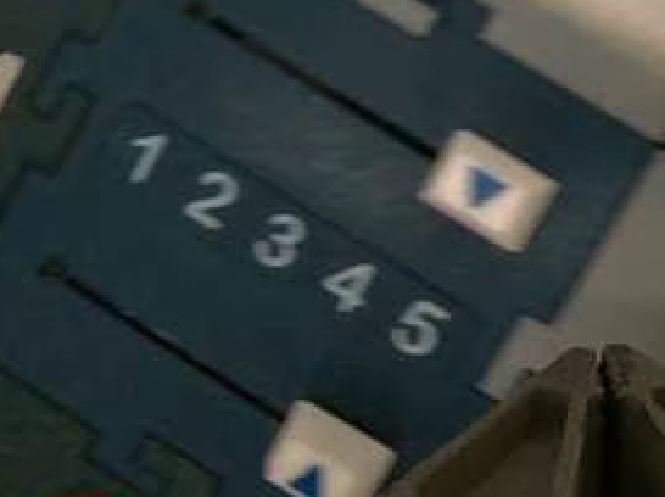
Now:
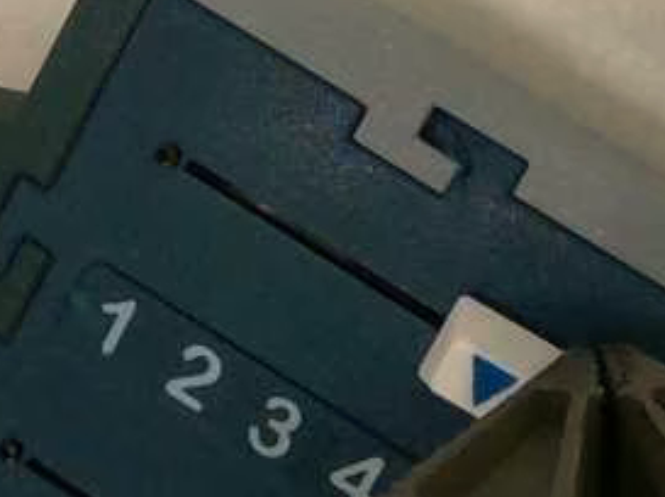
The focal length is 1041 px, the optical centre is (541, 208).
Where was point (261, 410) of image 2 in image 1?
[268, 226]
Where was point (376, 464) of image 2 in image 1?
[366, 269]
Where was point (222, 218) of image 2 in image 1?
[239, 63]
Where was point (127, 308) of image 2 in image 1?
[157, 141]
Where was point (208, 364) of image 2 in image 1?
[223, 187]
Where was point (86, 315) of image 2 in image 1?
[121, 149]
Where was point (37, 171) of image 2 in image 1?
[84, 28]
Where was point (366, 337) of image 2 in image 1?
[362, 162]
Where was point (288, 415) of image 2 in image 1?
[292, 229]
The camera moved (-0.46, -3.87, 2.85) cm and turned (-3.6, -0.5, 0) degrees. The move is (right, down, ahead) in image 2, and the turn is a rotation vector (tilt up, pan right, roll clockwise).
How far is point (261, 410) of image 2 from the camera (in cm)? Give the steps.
Same point in image 1: (268, 226)
Lens distortion: small
Corrected for the turn = (268, 226) rotated by (3.6, 0.5, 0) degrees = (277, 161)
Disparity in y = 161 - 410 = -249 px
Pixels from centre = 161 - 208 = -47 px
Depth = (focal length * move down - pixels from centre * move ahead) / disparity = (1041 * (-3.87) - (-47) * 2.85) / (-249) = (-4028.67 - (-133.95)) / (-249) = -3894.72 / (-249) = 15.6 cm
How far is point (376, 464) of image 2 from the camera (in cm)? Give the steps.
Same point in image 1: (366, 269)
Lens distortion: small
Corrected for the turn = (366, 269) rotated by (3.6, 0.5, 0) degrees = (376, 203)
Disparity in y = 203 - 464 = -261 px
Pixels from centre = 203 - 208 = -5 px
Depth = (focal length * move down - pixels from centre * move ahead) / disparity = (1041 * (-3.87) - (-5) * 2.85) / (-261) = (-4028.67 - (-14.25)) / (-261) = -4014.42 / (-261) = 15.4 cm
